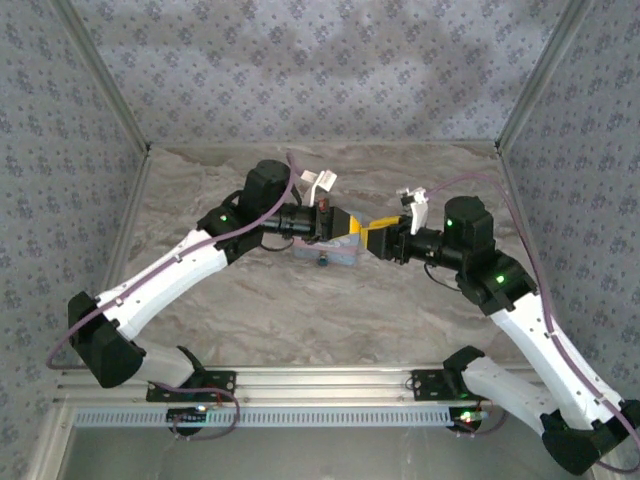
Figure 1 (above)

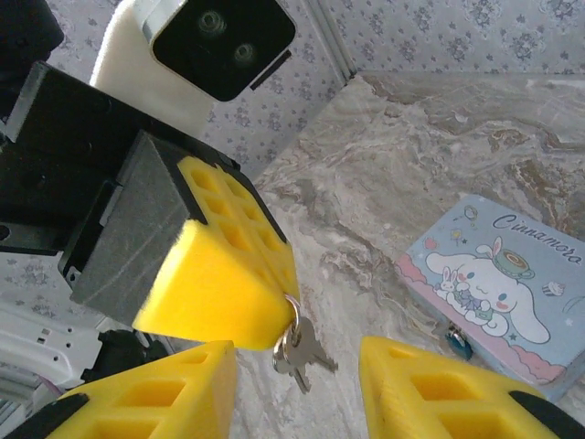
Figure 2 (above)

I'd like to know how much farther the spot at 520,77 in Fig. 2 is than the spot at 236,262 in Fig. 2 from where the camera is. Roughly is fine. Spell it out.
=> forty-nine centimetres
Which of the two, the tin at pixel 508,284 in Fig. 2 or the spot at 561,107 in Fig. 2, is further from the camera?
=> the spot at 561,107 in Fig. 2
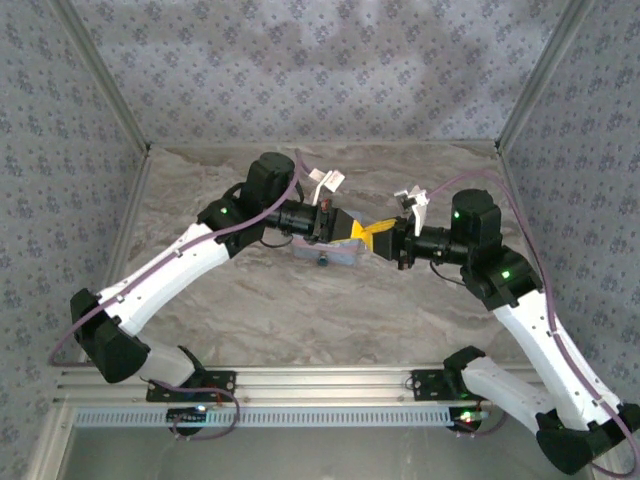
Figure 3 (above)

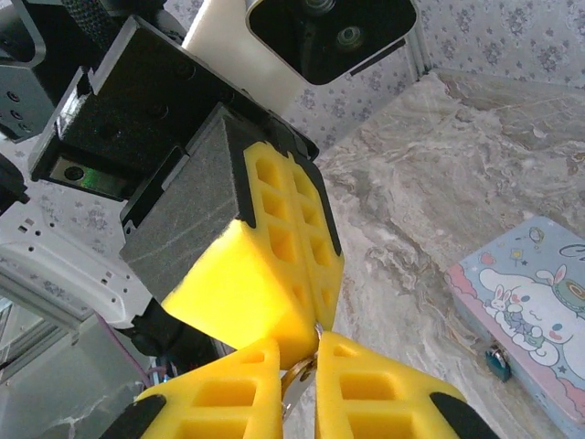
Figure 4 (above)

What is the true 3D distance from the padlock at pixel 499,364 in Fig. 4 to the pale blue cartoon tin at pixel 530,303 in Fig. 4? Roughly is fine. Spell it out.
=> seven centimetres
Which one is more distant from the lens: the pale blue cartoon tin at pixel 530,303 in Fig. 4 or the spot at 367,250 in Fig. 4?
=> the spot at 367,250 in Fig. 4
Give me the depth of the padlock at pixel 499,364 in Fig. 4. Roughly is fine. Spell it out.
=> thirty-five centimetres
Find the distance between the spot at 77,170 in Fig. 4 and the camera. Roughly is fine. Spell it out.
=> twelve centimetres
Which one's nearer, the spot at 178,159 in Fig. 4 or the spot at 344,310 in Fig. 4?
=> the spot at 178,159 in Fig. 4
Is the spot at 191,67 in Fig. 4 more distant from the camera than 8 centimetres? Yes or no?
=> yes
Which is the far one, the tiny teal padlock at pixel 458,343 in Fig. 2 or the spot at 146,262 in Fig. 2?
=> the tiny teal padlock at pixel 458,343 in Fig. 2
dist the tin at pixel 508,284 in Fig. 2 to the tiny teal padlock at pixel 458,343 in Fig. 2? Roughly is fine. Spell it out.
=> eight centimetres
